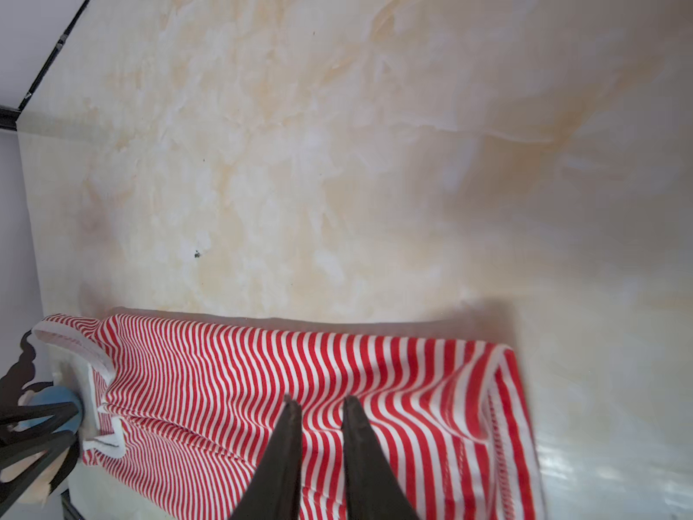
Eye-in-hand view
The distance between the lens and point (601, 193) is five inches.
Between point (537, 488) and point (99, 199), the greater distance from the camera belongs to point (99, 199).
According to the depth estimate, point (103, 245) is fourteen inches from the camera.
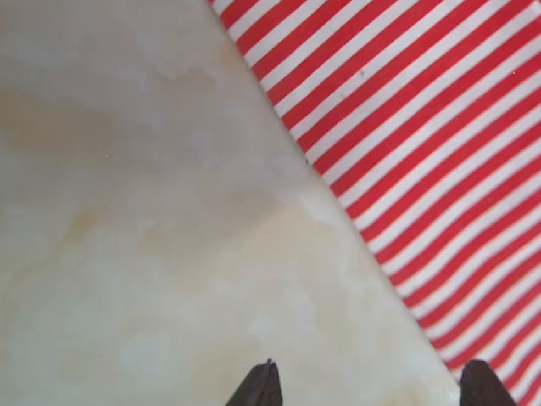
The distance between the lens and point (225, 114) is six inches.
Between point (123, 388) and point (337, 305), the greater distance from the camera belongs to point (123, 388).
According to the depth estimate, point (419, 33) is five inches from the camera.
